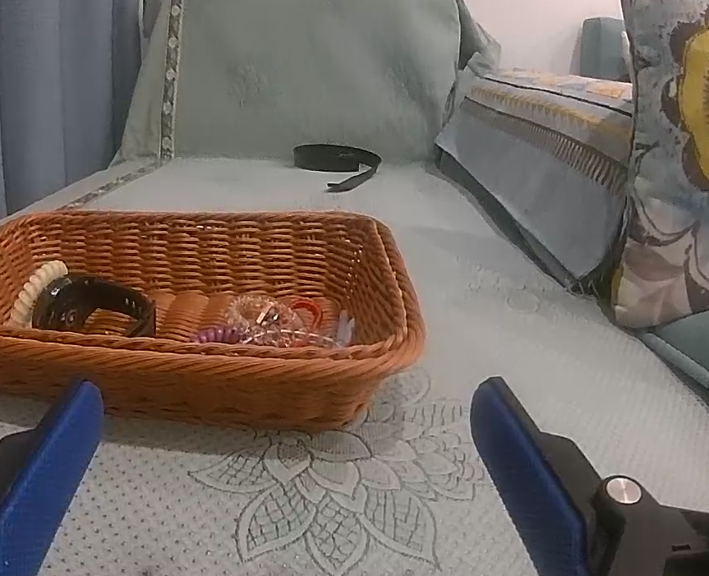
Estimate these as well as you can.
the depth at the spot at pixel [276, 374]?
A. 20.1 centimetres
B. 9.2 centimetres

A

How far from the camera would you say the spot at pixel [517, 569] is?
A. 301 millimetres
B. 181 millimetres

B

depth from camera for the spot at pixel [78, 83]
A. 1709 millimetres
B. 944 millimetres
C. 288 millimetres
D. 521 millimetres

B

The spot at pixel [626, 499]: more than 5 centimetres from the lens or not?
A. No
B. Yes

B

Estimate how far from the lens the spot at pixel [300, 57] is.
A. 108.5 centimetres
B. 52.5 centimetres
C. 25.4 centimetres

A

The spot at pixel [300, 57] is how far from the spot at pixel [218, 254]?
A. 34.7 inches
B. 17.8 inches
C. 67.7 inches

A

